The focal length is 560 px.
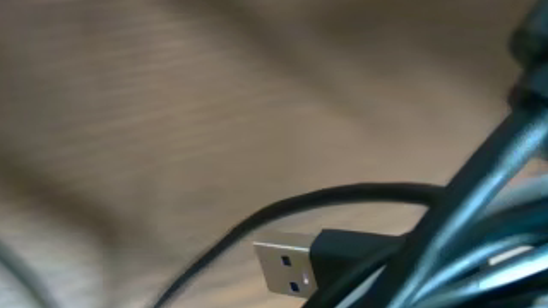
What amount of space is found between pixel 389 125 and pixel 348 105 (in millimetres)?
30

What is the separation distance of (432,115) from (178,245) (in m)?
0.172

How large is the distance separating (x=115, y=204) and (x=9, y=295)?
0.166 feet

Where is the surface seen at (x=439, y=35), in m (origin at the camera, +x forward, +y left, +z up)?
(0.334, -0.097, 0.069)

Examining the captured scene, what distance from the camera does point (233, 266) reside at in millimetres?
243

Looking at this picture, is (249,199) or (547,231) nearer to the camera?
(547,231)

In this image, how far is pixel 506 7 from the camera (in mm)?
373

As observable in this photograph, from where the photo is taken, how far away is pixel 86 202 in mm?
212

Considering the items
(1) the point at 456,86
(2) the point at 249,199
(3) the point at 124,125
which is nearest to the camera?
(3) the point at 124,125

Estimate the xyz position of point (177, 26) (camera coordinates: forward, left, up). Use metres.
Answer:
(0.242, 0.041, 0.053)

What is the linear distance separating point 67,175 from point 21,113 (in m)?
0.027

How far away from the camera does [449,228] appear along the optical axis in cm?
7.9

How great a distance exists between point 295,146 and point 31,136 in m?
0.118

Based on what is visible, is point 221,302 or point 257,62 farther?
point 257,62

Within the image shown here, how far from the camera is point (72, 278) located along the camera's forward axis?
0.675 feet

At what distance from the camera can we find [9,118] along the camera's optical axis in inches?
7.91

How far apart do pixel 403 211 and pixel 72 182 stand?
18.0 centimetres

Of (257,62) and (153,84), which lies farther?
(257,62)

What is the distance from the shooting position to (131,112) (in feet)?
0.742

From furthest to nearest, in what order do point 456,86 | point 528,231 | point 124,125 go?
point 456,86 > point 124,125 > point 528,231

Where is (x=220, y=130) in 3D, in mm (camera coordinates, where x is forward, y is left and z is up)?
(247, 24, 10)

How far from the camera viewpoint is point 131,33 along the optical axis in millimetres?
230

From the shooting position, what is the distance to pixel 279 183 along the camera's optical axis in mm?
261
